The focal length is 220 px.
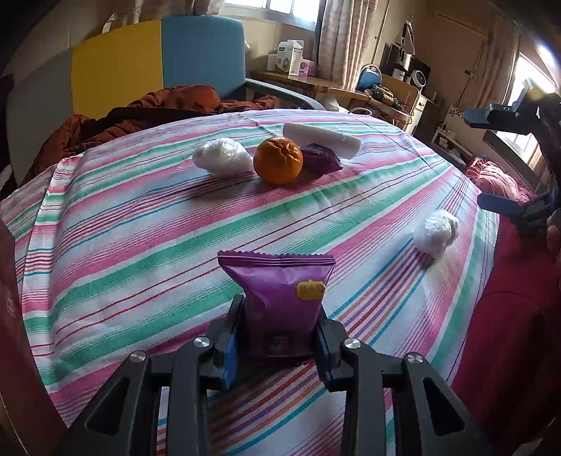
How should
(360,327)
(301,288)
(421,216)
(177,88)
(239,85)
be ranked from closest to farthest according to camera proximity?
(301,288), (360,327), (421,216), (177,88), (239,85)

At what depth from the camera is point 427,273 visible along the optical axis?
16.1 cm

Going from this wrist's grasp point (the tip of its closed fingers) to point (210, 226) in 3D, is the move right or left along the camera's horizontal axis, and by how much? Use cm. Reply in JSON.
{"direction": "left", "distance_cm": 5.1}

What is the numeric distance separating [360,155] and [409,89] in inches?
79.60

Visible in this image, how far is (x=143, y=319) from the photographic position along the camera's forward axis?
10.5 centimetres

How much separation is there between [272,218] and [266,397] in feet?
0.441

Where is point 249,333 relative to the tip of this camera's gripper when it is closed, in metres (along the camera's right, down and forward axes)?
(-0.012, 0.006, -0.038)

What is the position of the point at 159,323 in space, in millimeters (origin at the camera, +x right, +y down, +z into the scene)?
(-68, 46, 106)

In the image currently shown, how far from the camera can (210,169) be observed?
18.5 centimetres

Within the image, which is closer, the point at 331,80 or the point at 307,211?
the point at 307,211

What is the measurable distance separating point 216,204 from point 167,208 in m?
0.045

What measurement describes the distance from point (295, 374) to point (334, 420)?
0.036 metres

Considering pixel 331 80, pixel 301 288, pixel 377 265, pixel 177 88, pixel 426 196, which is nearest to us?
pixel 301 288

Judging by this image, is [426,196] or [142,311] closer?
[142,311]

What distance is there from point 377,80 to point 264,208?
7.058ft

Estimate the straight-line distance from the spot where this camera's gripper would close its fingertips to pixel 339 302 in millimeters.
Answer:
43

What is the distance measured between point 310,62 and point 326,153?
4.543 feet

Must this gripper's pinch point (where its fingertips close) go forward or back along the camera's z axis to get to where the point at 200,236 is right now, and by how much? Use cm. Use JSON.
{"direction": "forward", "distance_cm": 2.5}

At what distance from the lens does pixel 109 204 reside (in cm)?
16.2

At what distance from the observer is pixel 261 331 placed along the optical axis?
0.090m

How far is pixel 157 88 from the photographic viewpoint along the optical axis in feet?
1.869

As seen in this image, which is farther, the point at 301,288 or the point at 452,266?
the point at 452,266

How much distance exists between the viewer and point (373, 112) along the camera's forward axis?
138.6cm

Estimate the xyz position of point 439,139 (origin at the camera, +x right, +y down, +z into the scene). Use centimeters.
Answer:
(194.4, -124.6, 176.9)

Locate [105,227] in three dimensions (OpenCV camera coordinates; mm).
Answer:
(-148, -16, 144)

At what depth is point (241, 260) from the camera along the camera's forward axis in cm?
9.6

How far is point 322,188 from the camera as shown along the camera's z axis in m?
0.226
